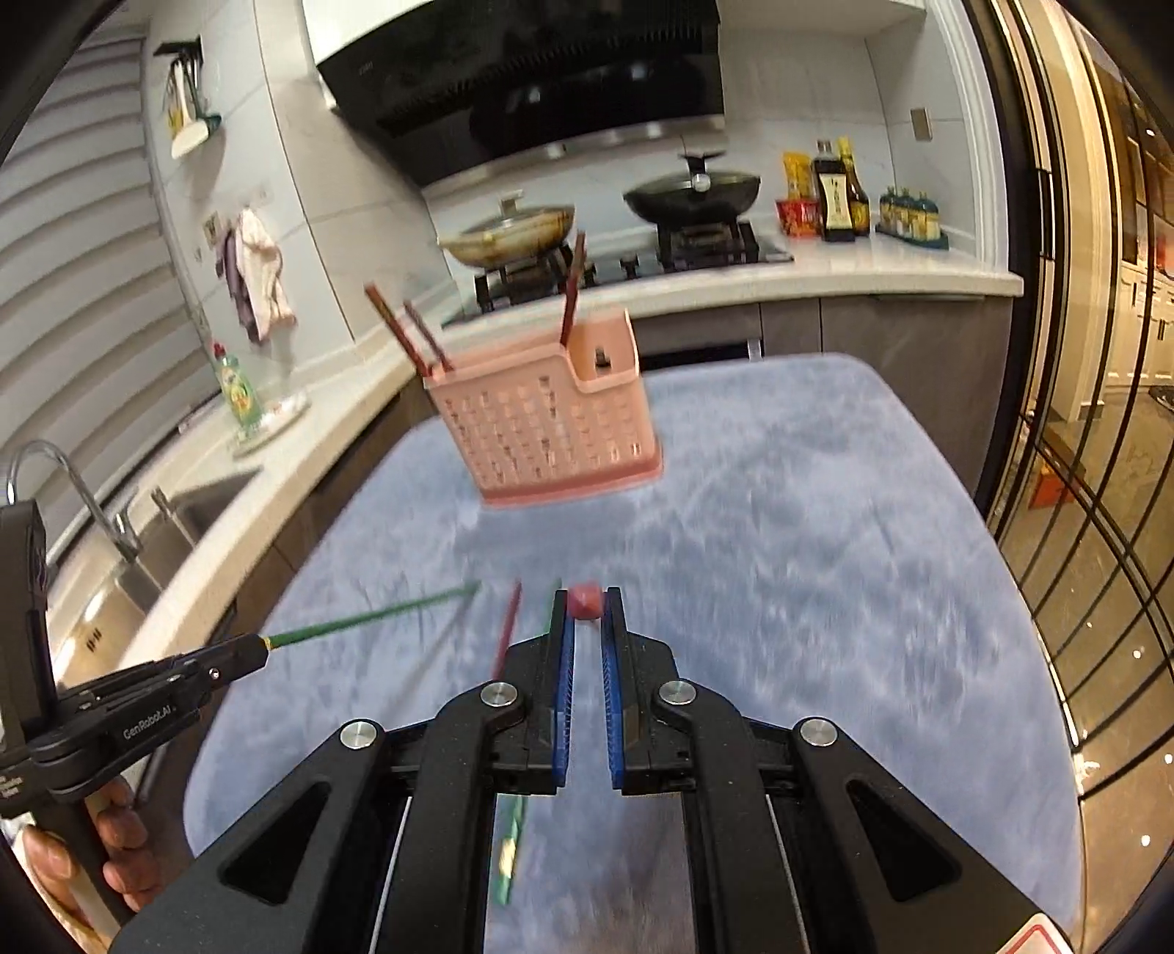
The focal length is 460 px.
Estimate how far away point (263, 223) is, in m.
0.670
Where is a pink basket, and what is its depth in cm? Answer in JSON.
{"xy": [543, 434], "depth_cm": 39.6}
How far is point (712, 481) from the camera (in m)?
0.393
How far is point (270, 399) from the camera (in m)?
0.948
